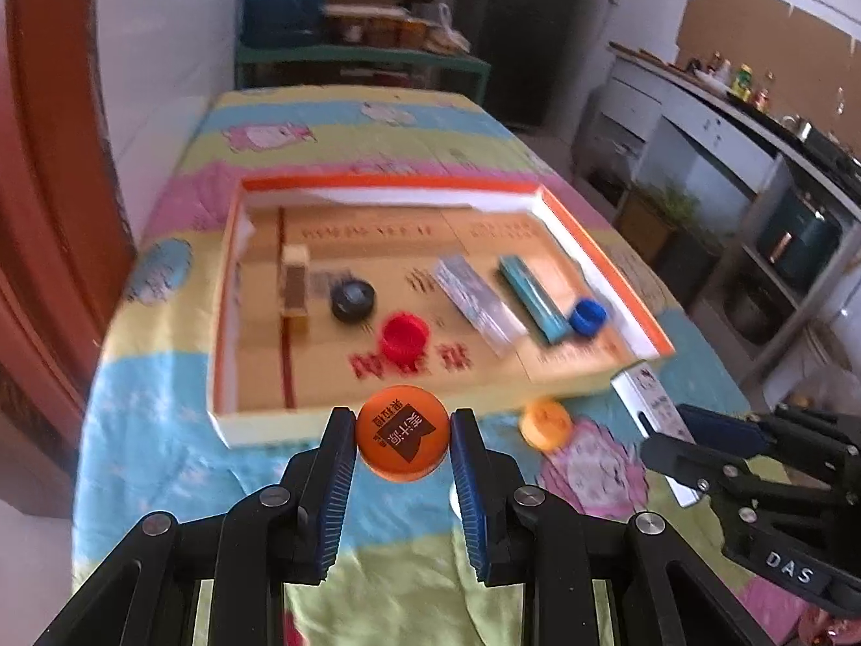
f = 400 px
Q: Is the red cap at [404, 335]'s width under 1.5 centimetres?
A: No
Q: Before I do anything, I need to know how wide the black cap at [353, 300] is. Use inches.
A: 1.1 inches
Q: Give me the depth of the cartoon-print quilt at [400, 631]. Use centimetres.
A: 13.8 centimetres
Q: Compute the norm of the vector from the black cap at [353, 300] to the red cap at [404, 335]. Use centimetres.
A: 3.9 centimetres
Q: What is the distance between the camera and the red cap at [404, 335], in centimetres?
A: 25.3 centimetres
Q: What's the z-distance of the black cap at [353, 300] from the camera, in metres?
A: 0.255 metres
